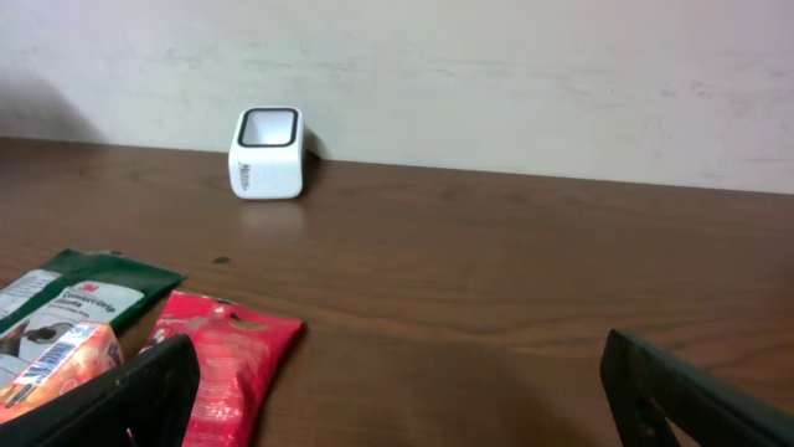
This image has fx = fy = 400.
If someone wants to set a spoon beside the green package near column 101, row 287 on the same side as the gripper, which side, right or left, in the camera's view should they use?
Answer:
right
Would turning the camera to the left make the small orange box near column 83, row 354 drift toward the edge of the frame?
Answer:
no
